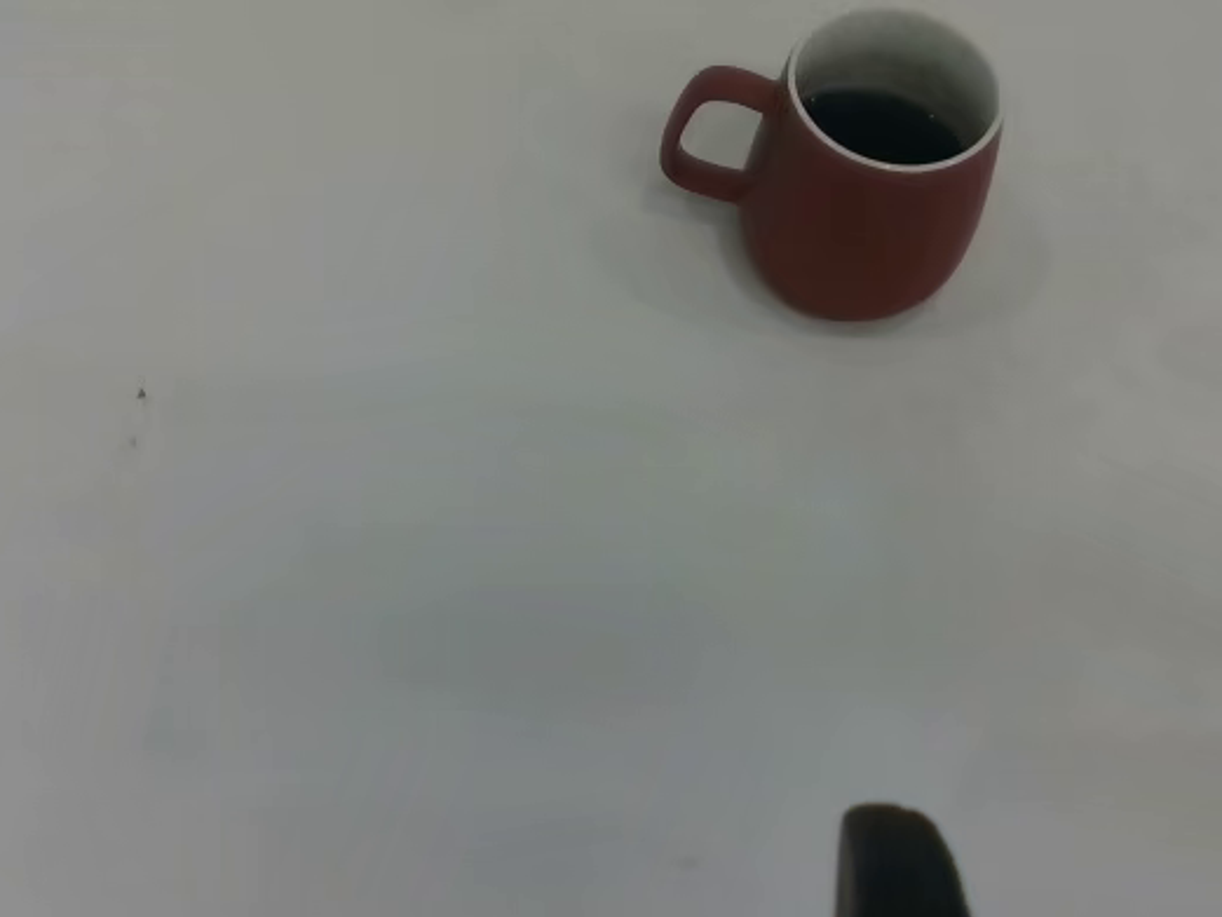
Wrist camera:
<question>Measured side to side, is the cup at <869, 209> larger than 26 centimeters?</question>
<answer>No.</answer>
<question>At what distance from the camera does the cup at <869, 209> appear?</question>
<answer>Looks like 20.5 inches.</answer>
